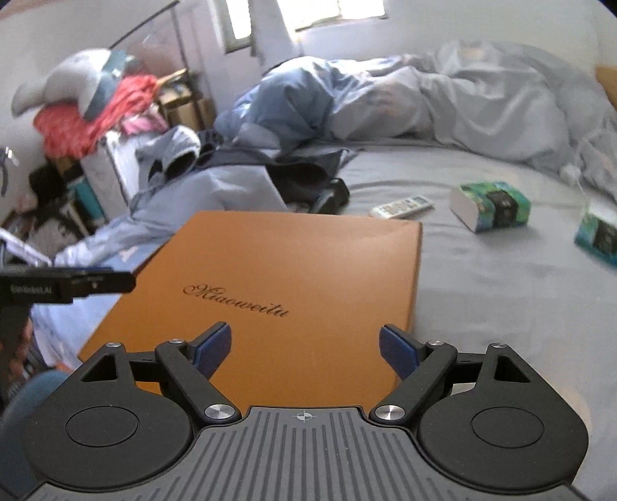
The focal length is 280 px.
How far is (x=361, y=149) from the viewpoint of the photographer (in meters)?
0.75

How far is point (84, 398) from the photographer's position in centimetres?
5.0

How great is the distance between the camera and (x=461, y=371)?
7.6 cm

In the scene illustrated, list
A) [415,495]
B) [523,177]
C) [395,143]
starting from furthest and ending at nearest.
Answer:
[395,143] → [523,177] → [415,495]

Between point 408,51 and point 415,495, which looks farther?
point 408,51

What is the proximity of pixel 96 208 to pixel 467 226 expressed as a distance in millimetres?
1636

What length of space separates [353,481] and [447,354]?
2.22 inches

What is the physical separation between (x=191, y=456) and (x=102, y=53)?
155.9 cm

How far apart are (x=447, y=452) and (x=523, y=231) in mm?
460

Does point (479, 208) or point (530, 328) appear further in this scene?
point (479, 208)

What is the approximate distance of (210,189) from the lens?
0.53 meters

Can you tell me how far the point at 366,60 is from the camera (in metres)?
1.00

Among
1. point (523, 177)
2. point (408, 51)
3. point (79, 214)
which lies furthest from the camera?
point (79, 214)

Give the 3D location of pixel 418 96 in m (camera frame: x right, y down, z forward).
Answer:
(0.317, -0.453, 0.671)

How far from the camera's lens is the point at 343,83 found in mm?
805

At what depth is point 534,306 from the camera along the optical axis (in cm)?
25.6

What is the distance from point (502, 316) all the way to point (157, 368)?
32.2cm

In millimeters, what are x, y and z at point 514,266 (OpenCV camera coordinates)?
(279, 8, 313)

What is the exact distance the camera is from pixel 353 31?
941mm

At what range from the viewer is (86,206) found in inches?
49.98

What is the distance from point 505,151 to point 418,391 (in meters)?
0.73

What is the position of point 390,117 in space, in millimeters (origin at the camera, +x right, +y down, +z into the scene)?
(234, -387, 696)

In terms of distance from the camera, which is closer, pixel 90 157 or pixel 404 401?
pixel 404 401
